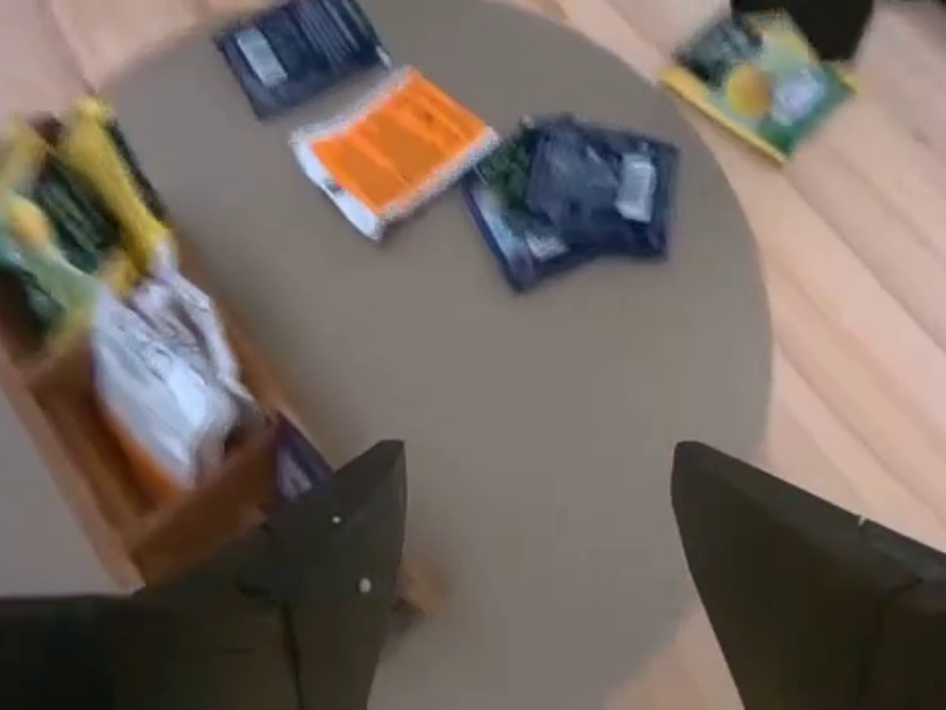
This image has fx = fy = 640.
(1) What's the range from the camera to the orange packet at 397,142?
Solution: About 31 cm
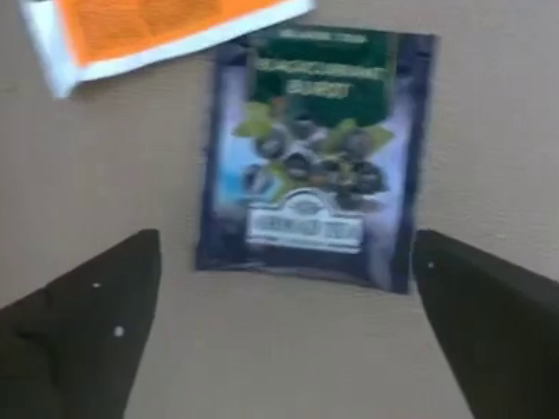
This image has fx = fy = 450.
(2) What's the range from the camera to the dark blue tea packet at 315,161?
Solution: About 13 cm
